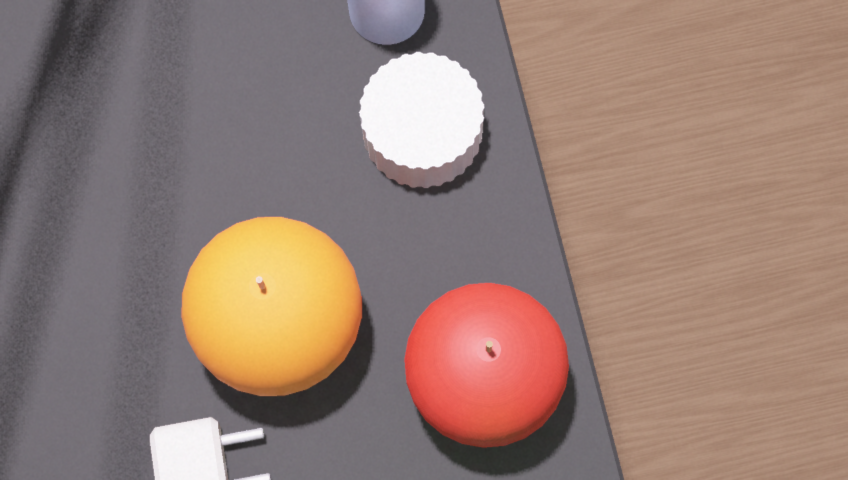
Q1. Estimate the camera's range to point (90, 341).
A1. ~24.4 in

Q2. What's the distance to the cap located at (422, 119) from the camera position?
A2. ~24.3 in

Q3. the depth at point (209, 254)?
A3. ~22.5 in

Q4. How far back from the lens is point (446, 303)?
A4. ~22.5 in

